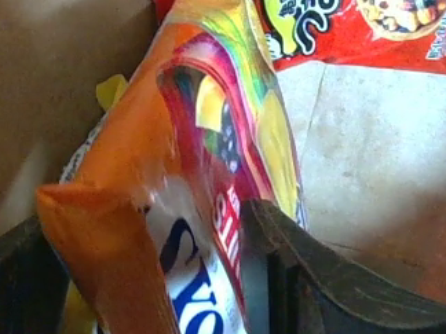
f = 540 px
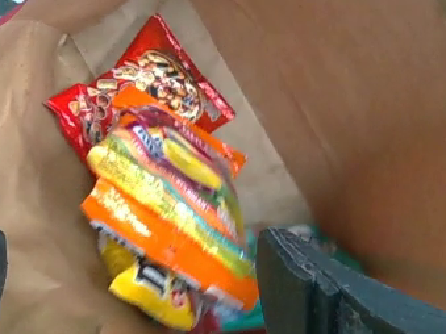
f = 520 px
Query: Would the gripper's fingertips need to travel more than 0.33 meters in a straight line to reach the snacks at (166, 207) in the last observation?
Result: no
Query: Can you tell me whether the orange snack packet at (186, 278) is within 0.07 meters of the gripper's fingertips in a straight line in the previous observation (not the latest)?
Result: yes
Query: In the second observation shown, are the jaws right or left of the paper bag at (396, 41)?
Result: left
